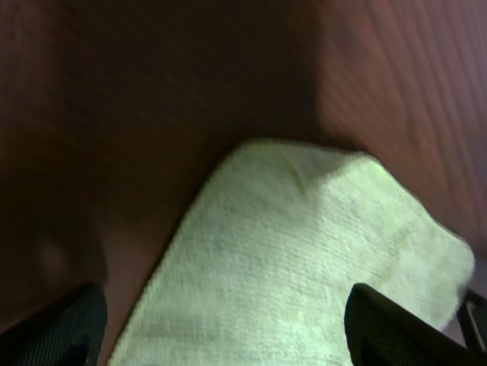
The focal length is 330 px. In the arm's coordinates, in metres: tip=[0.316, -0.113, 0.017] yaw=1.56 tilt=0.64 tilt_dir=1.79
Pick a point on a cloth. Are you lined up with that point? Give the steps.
Cloth: at (304, 224)
Spot straight below the gripper: (173, 259)
Gap right in the picture ≈ 0.066 m
Gap up in the picture ≈ -0.003 m
Picture right, in the arm's axes = (cos(yaw), sin(yaw)) = (cos(1.56), sin(1.56)) = (0.011, 1.000)
Picture up, in the arm's axes = (-sin(yaw), cos(yaw)) = (-1.000, 0.011)
Move = gap right × picture right + gap up × picture up = 0.066 × (0.011, 1.000) + (-0.003) × (-1.000, 0.011) = (0.004, 0.066) m
New position = tip + move = (0.316, -0.113) + (0.004, 0.066) = (0.320, -0.047) m
Length of the move = √(0.004² + 0.066²) = 0.066 m
Lined up (within 0.02 m)? 0.066 ≥ 0.02, so no
